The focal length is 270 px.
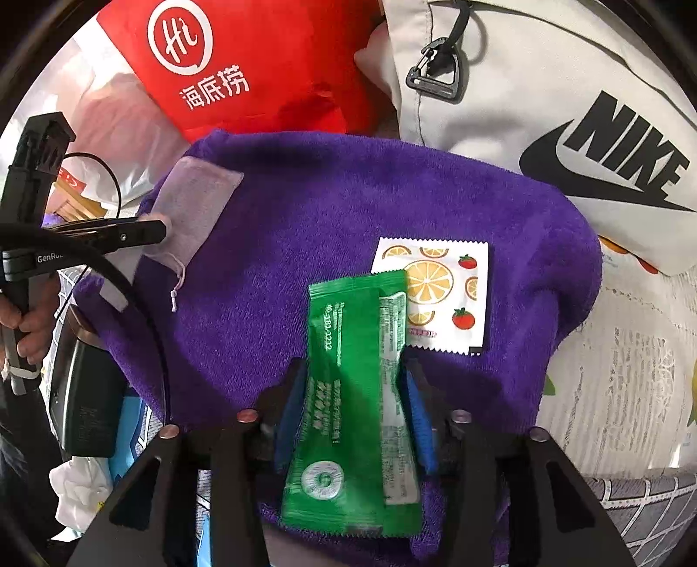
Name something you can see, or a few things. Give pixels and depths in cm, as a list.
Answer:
- green sachet (349,393): 11.2 cm
- purple towel (305,209): 17.9 cm

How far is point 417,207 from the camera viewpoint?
0.16 metres

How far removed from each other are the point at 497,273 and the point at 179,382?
20.3 centimetres

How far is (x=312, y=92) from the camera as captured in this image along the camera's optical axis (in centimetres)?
14.3

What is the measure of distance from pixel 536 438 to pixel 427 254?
10.9cm

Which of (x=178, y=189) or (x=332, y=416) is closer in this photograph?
(x=332, y=416)

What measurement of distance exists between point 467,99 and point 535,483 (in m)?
0.17

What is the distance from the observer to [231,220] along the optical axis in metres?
0.19

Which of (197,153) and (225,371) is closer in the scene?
(225,371)

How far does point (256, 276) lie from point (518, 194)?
0.549 ft

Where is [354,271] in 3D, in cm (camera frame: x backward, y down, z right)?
(-15.3, -1.4, 0.0)

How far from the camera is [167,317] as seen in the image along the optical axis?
165 mm

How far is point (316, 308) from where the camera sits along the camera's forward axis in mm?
141

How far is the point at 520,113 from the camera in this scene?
0.09 m

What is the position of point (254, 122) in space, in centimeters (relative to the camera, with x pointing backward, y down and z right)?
(-18.2, -14.8, -8.5)

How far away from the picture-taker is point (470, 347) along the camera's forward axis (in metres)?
0.12

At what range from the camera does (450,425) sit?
0.07 m

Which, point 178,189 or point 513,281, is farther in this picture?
point 178,189
